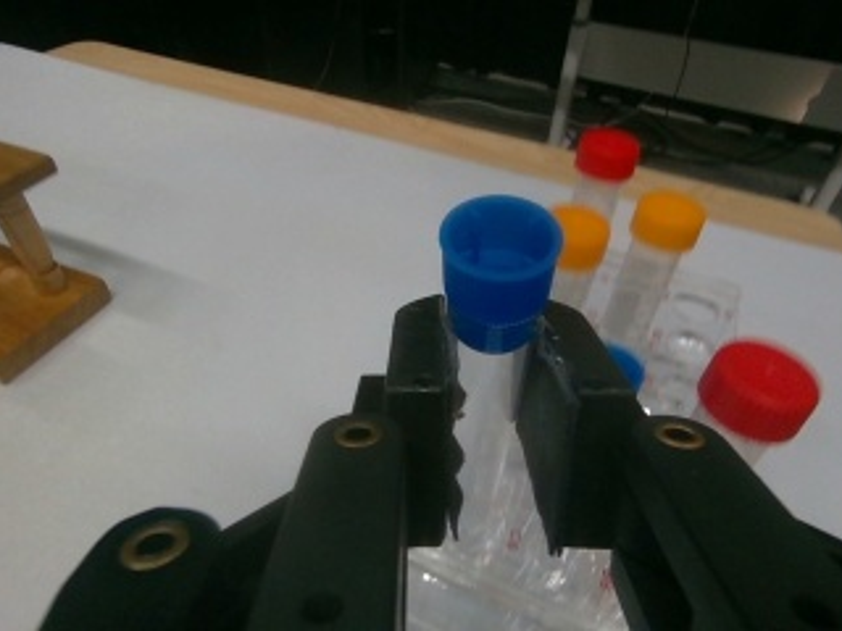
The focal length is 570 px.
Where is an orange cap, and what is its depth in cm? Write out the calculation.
Position in the image: (672, 216)
Opposite edges: (638, 208), (697, 232)
Size in pixels = sqrt((697 - 638)^2 + (232 - 208)^2) = 64 px
Actual size ≈ 1.8 cm
Distance = focal length * actual size / size in pixels = 570 * 1.8 / 64 = 16.0 cm
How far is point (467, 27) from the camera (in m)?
2.101
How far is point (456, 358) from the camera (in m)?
0.081
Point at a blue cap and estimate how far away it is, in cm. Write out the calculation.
Position in the image: (501, 232)
Opposite edges: (445, 273), (551, 273)
Size in pixels = 551 - 445 = 106 px
Actual size ≈ 1.3 cm
Distance = focal length * actual size / size in pixels = 570 * 1.3 / 106 = 7.0 cm
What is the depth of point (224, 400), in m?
0.263
